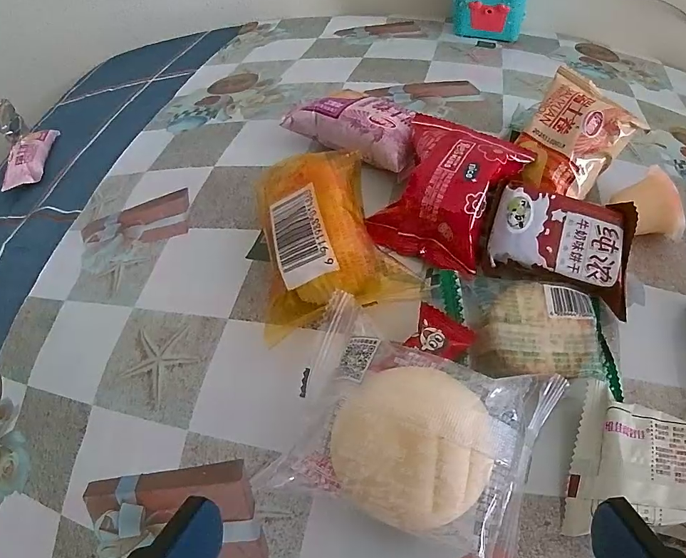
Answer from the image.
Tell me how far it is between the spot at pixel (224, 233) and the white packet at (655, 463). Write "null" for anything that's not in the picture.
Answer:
25.6 centimetres
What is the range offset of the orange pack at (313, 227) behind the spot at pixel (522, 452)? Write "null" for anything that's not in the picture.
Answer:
5.3 centimetres
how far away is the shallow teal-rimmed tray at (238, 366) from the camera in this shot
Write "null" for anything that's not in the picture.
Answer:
null
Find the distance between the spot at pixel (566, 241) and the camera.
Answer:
19.0 centimetres
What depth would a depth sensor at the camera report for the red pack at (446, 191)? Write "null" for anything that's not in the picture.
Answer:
20.4 centimetres
